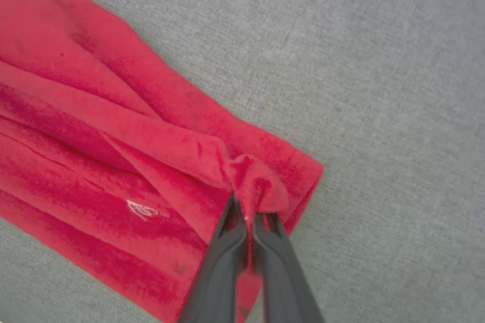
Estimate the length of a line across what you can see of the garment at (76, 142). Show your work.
True span ≈ 14.4 cm
Edge pixels: (21, 229), (142, 41)
Apparent span = sqrt((142 - 21)^2 + (229 - 41)^2) = 224 px
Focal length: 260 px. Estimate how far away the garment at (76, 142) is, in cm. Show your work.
Depth = focal length * true span / apparent span = 260 * 14.4 / 224 = 16.7 cm
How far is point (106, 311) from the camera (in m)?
0.17
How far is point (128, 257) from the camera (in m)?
0.16
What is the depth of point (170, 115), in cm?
16.0
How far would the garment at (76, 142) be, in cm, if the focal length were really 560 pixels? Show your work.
Depth = focal length * true span / apparent span = 560 * 14.4 / 224 = 36.0 cm
